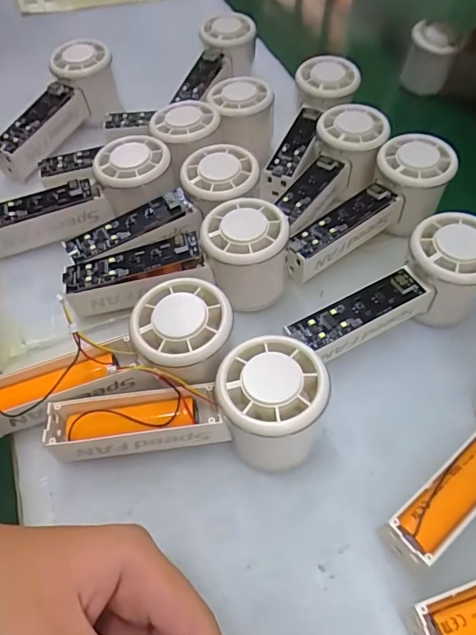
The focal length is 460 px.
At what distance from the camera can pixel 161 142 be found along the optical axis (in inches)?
13.96

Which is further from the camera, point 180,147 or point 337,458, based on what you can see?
point 180,147

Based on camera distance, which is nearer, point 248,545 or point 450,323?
point 248,545

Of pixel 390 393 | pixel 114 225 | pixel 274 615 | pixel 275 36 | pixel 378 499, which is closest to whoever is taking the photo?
pixel 274 615

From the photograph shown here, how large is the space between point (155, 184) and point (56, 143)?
0.158 m

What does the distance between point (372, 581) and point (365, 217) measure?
9.33 inches

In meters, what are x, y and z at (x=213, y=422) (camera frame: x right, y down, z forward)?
(-0.013, 0.055, 0.245)

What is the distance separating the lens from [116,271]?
30.4 cm

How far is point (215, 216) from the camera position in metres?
0.310

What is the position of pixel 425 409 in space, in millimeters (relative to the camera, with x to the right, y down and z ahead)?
(121, 59, 299)

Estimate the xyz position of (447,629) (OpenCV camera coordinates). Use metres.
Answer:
(0.091, 0.136, 0.201)

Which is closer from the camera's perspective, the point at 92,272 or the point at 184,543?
the point at 184,543

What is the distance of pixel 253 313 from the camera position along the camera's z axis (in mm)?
331

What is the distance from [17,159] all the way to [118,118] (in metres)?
0.096

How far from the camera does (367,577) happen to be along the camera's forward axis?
0.235 metres

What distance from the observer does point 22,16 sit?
0.653m

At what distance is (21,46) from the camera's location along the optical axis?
62.2 cm

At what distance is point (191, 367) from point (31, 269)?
0.180 metres

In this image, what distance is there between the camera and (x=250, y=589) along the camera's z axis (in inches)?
9.16

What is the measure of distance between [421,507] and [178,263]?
19.8cm

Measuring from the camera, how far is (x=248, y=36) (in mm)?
493

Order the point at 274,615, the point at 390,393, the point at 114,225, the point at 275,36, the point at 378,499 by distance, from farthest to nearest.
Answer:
the point at 275,36 > the point at 114,225 > the point at 390,393 > the point at 378,499 > the point at 274,615

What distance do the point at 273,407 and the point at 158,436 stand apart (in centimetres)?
6.7
